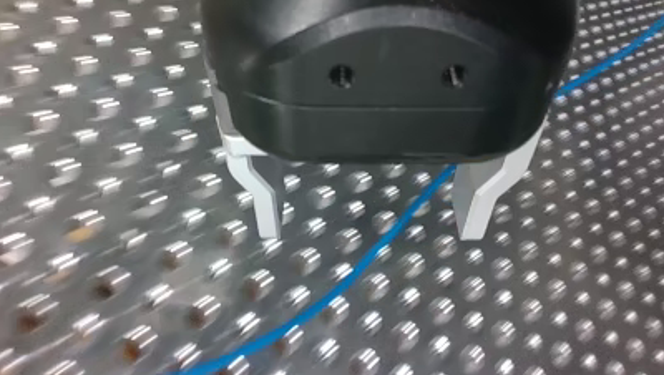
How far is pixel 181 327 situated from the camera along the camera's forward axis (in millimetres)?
150

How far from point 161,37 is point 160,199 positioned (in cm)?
7.5

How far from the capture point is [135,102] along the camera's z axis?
0.18 meters

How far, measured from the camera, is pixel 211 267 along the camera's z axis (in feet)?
0.54

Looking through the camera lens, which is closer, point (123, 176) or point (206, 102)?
point (123, 176)

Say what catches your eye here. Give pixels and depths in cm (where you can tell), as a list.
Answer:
- table (102, 150): 17.0 cm
- blue cable (375, 251)

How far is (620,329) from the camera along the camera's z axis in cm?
22.3

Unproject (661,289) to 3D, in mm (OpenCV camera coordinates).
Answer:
(163, 51, 249)

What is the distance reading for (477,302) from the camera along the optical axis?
0.651 ft

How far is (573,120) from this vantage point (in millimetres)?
297

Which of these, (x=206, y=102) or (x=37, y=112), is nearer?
(x=37, y=112)

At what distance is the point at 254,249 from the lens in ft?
0.57

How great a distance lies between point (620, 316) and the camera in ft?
0.75

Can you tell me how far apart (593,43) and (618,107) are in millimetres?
58

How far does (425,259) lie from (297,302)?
2.30 inches

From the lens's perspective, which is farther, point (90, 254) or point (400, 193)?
point (400, 193)

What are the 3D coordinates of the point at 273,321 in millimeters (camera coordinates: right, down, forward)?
(-19, 43, 162)

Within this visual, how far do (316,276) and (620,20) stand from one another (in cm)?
35.6
